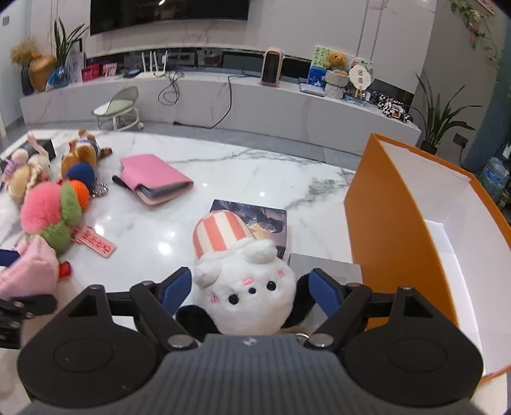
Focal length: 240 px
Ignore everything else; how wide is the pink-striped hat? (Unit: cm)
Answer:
4.6 cm
